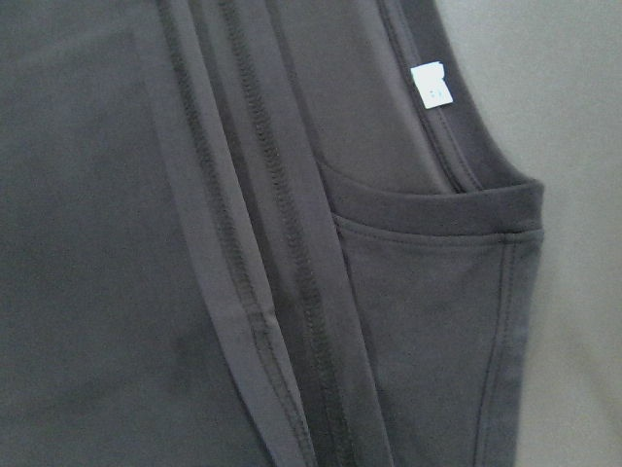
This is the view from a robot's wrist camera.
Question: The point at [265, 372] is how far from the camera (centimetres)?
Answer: About 18.7 centimetres.

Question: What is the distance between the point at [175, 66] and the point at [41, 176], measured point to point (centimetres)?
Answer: approx 8.0 centimetres

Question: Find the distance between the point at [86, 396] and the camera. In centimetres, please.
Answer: Estimated at 19.4 centimetres.

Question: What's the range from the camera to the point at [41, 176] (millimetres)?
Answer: Close to 207 millimetres.

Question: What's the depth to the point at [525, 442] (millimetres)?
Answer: About 173 millimetres from the camera.

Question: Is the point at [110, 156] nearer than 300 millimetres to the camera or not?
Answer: yes

